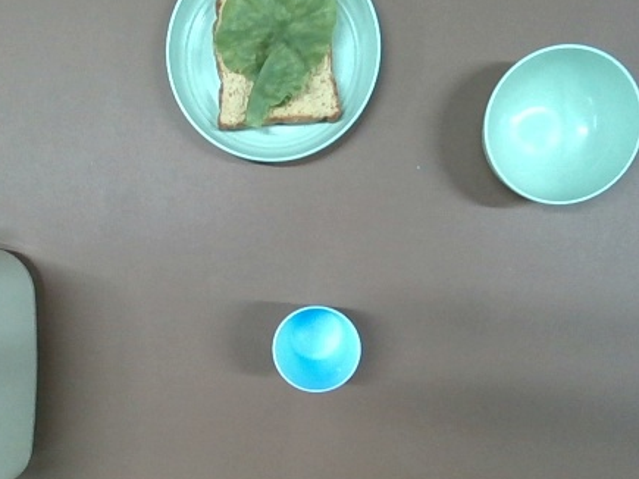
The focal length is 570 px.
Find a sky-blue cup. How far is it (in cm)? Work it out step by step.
Position in the image: (316, 341)
Edge pixels: (272, 348), (360, 348)
Size in pixels = 360 - 272 = 88 px
Real size ≈ 8.4 cm
Distance from the camera = focal length · real size / size in pixels = 570 · 8.4 / 88 = 54.4 cm
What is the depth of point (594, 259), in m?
0.56
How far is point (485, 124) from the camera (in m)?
0.50
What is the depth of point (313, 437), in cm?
59.8
